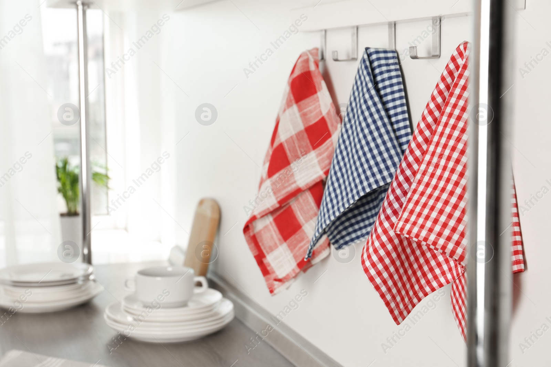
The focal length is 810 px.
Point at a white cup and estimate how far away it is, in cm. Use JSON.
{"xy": [165, 285], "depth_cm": 153.4}
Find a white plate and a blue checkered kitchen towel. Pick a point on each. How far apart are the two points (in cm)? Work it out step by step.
White plate: at (169, 335), depth ≈ 150.6 cm
Blue checkered kitchen towel: at (365, 151), depth ≈ 118.7 cm
Difference across the image ≈ 46.4 cm
Depth difference = 150.6 - 118.7 = 31.9 cm
Straight-line distance = √(difference across the image² + depth difference²) = √(46.4² + 31.9²) = 56.3 cm
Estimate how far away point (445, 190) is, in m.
1.044
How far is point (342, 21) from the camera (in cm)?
127.3
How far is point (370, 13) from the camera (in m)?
1.225
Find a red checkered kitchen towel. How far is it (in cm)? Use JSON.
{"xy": [429, 207], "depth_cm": 104.8}
